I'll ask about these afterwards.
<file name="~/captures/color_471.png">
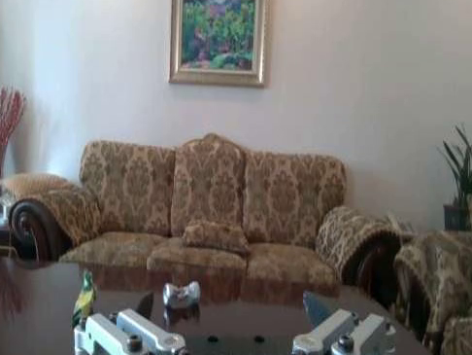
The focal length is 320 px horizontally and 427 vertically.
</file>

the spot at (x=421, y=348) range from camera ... 0.93 metres.
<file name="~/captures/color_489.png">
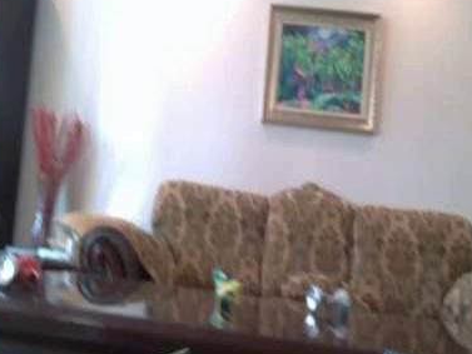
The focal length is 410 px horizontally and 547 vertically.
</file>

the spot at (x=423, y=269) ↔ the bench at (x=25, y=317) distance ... 2.17 metres.
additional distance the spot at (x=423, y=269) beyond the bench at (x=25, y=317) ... 1.56 metres.
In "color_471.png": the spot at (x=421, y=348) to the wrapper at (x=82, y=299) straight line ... 1.01 metres.
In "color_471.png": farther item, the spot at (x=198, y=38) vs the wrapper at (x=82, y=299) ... The spot at (x=198, y=38).
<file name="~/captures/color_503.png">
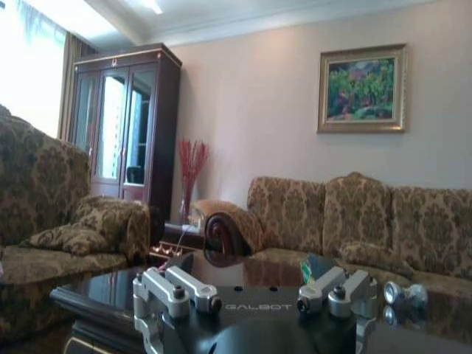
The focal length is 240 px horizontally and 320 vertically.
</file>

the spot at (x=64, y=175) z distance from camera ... 1.61 metres.
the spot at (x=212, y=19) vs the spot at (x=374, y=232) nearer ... The spot at (x=374, y=232).
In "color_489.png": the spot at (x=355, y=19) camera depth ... 2.91 metres.
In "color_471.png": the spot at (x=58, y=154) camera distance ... 2.65 metres.
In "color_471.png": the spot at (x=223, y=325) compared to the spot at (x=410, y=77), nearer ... The spot at (x=223, y=325).
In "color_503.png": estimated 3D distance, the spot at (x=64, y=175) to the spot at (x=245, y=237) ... 1.30 metres.
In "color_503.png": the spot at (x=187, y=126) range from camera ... 3.09 metres.
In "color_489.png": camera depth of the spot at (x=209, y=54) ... 3.05 metres.
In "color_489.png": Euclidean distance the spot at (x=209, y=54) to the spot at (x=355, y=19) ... 1.05 metres.
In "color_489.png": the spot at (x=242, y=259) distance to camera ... 2.48 metres.
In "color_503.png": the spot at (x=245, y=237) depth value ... 1.83 metres.
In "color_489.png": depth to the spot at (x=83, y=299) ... 0.84 metres.
